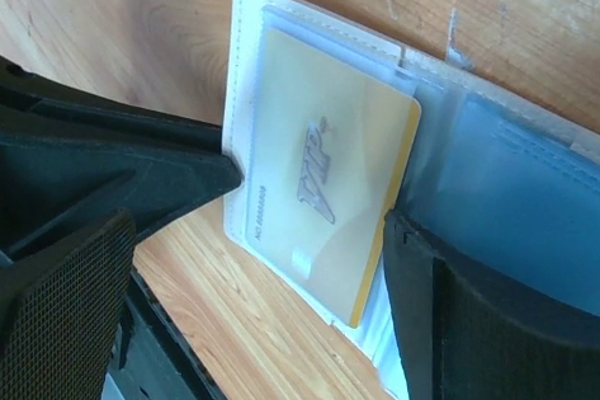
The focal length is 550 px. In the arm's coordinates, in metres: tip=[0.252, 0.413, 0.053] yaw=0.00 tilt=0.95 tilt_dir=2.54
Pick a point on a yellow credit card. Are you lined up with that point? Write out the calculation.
Yellow credit card: pixel (335, 121)
Going straight down, the gripper lands at: (318, 197)
Offset right in the picture ≈ 0.006 m
Offset up in the picture ≈ 0.026 m
Picture right, in the arm's axes = (cos(yaw), sin(yaw)) = (cos(0.00), sin(0.00)) = (1.000, 0.000)
Picture up, in the arm's axes = (-sin(yaw), cos(yaw)) = (0.000, 1.000)
Move = offset right × picture right + offset up × picture up = 0.006 × (1.000, 0.000) + 0.026 × (0.000, 1.000) = (0.006, 0.026) m
Goal = tip + move = (0.252, 0.413) + (0.006, 0.026) = (0.258, 0.439) m
Distance to move = √(0.006² + 0.026²) = 0.027 m
Lined up (within 0.02 m)? 0.027 ≥ 0.02, so no
